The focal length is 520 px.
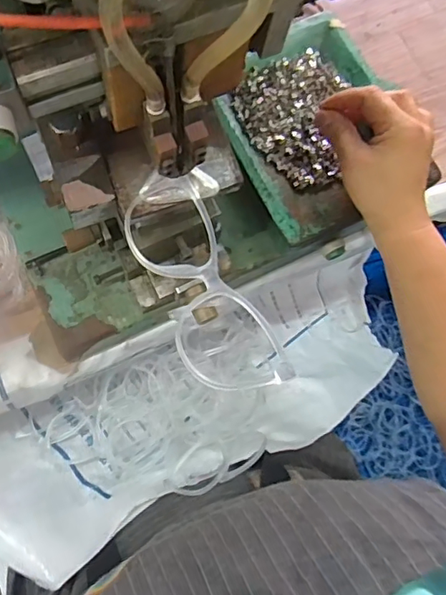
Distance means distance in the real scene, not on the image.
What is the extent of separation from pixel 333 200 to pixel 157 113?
239 mm

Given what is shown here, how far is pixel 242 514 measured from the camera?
32.7 centimetres

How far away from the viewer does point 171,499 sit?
48.1 centimetres

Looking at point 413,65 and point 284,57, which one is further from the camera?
point 413,65

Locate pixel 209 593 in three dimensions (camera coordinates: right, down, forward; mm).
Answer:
(-8, 153, 277)

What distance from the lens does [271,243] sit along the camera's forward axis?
457 mm

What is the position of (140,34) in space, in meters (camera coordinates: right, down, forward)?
(-0.034, -0.107, 0.204)

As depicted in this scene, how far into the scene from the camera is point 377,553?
278 mm

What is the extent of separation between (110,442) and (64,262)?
0.203m

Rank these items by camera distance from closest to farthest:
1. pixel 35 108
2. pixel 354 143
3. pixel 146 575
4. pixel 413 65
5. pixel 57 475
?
pixel 35 108 < pixel 146 575 < pixel 354 143 < pixel 57 475 < pixel 413 65

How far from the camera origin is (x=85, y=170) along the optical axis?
293 millimetres

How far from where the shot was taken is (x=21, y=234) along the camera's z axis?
1.422 ft

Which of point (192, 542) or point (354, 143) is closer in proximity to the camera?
point (192, 542)

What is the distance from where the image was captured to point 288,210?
0.436 meters

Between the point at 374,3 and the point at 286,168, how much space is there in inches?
10.90

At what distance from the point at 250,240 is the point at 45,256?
17.7 cm

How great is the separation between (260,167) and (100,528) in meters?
0.354

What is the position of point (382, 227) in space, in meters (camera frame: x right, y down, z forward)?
(0.120, -0.055, 0.414)

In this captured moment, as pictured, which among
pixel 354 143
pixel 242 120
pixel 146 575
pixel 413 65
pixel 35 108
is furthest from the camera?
pixel 413 65

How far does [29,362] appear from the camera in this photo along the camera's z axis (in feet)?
1.467

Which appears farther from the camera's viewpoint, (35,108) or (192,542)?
(192,542)

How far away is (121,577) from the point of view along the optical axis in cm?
30.4

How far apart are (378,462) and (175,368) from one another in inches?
30.90
